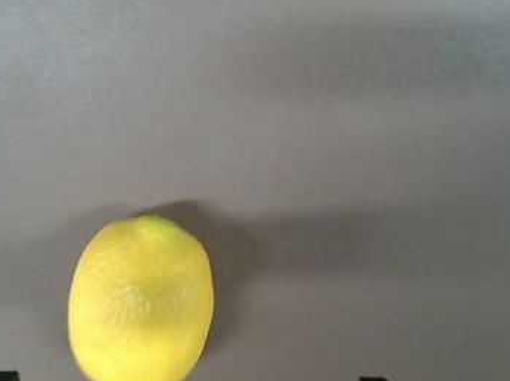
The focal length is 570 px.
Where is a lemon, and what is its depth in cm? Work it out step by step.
Position in the image: (140, 303)
Endpoints: (68, 307), (214, 307)
Size in pixels = 214 − 68 = 146 px
Real size ≈ 6.1 cm
Distance = focal length × real size ÷ size in pixels = 570 × 6.1 ÷ 146 = 23.8 cm
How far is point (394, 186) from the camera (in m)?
0.271
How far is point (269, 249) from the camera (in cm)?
27.9
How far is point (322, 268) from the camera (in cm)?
28.1
